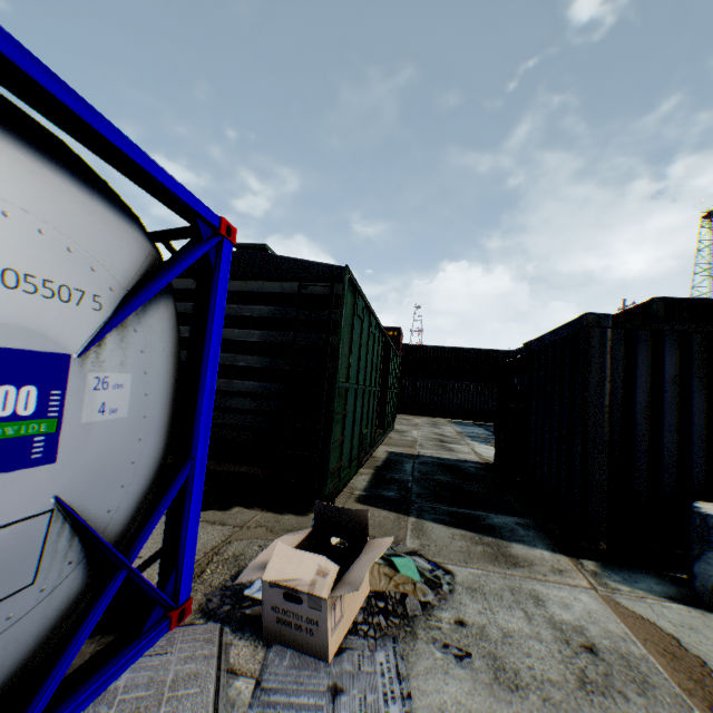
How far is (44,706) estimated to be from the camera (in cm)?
167

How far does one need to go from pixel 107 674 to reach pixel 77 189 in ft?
8.63

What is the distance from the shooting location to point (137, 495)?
7.51 ft

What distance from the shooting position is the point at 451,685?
2232 mm

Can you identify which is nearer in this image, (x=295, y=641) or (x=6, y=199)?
(x=6, y=199)

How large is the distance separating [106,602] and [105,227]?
2070 mm

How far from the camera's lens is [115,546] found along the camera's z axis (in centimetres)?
216

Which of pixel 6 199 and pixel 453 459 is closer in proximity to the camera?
pixel 6 199

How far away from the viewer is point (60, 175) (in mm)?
1724

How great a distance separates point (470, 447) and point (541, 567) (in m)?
9.51

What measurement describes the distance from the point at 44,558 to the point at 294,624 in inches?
60.4

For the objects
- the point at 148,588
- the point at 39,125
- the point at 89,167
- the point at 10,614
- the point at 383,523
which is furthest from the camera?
the point at 383,523

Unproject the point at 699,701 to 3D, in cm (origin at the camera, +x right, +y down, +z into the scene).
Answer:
(219, 220, 228)

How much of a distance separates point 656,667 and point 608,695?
0.62 meters

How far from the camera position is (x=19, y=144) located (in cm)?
155

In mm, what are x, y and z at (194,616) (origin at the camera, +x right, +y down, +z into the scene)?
(-1211, 1944, 2664)

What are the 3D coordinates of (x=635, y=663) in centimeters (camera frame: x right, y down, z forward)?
(202, 222, 257)

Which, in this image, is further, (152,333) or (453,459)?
(453,459)

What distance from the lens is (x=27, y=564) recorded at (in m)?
1.56

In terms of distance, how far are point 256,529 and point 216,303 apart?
9.62 ft

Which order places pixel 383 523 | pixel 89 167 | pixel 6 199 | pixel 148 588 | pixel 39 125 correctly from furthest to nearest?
pixel 383 523, pixel 148 588, pixel 89 167, pixel 39 125, pixel 6 199

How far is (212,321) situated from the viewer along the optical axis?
275 centimetres

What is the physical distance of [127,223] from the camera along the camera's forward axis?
215cm
